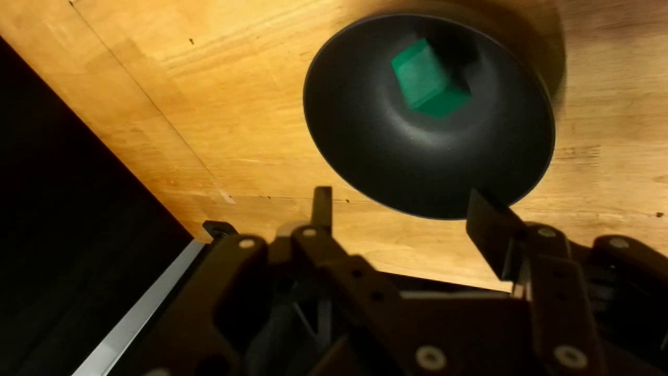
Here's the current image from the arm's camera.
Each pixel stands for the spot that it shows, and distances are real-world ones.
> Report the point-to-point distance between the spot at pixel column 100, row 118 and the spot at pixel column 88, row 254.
277 millimetres
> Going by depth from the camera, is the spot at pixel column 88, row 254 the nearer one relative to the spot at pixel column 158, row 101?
no
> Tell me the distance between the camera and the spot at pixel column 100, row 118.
689 millimetres
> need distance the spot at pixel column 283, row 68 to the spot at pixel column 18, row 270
629 millimetres
